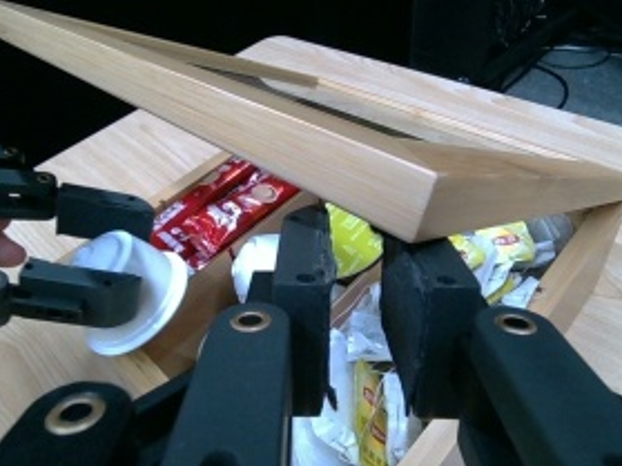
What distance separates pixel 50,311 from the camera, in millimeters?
171 mm.
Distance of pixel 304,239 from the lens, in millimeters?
91 mm.
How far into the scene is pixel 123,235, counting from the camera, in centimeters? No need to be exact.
20 cm.
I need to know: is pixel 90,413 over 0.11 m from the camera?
No.
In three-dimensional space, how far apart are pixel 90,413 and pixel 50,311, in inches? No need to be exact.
5 in.
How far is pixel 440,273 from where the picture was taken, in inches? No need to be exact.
3 in.
